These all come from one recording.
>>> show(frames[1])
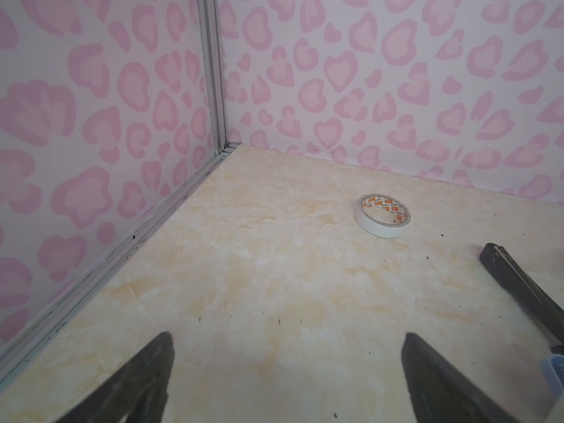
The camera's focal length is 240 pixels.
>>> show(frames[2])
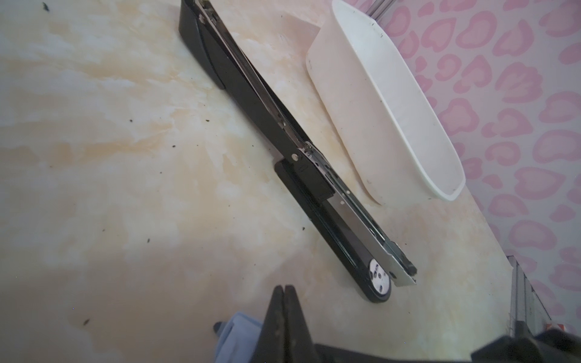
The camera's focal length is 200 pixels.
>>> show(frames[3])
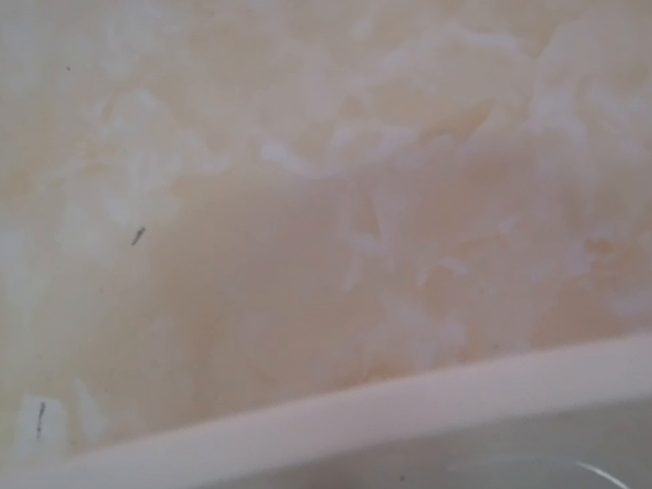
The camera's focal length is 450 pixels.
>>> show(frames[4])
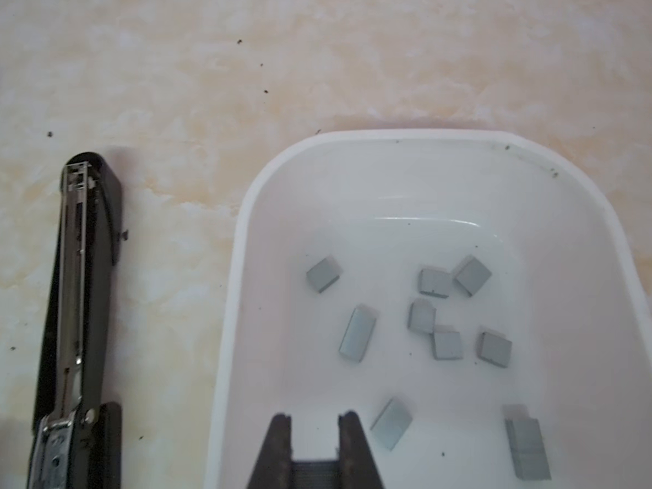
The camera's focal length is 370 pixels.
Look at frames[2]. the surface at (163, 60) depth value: 15 centimeters
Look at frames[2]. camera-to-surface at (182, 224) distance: 12 centimeters
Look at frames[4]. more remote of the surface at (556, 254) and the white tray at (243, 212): the surface at (556, 254)
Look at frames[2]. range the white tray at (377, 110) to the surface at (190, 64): 17 centimeters
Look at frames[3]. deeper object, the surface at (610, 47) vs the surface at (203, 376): the surface at (610, 47)
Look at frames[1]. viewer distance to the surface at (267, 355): 26 centimeters
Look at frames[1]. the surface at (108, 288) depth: 31 centimeters
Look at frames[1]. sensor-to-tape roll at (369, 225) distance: 41 centimeters
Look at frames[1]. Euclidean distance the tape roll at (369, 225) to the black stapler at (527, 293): 21 centimeters
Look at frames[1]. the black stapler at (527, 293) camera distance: 31 centimeters
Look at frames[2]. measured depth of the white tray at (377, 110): 20 centimeters
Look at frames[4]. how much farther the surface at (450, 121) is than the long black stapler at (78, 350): 7 centimeters
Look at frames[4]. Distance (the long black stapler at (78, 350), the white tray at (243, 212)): 11 centimeters
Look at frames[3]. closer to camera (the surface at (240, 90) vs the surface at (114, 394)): the surface at (114, 394)
